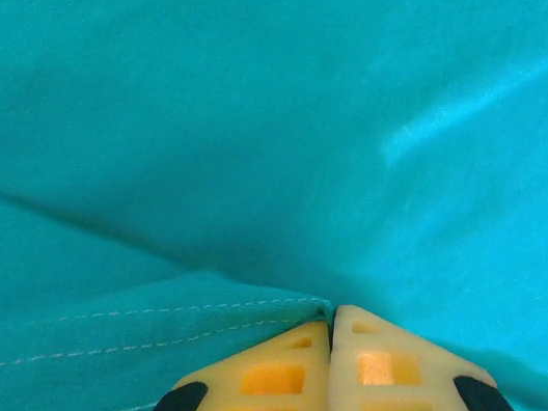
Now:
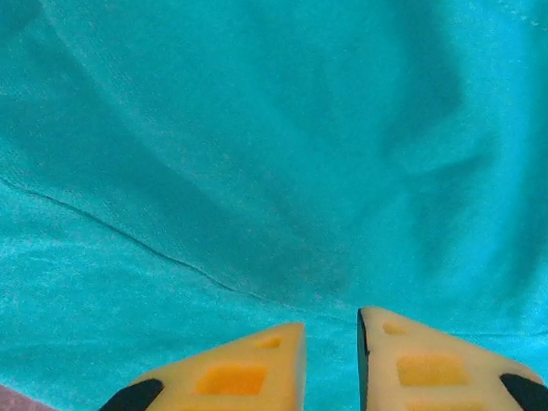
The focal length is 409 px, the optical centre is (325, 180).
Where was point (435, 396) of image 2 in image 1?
on the gripper
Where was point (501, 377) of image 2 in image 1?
on the gripper
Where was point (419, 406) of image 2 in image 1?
on the gripper
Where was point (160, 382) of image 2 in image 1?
on the gripper
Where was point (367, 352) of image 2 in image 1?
on the gripper
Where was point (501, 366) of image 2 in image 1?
on the gripper
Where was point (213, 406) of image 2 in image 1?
on the gripper
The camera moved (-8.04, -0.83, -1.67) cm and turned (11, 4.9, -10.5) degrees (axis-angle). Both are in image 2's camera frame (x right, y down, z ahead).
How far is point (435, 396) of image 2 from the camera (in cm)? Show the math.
In image 1: it moves with the camera, so can't triangulate
Depth ≈ 5.8 cm
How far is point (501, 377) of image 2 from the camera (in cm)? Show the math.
In image 1: it moves with the camera, so can't triangulate
Depth ≈ 6.2 cm
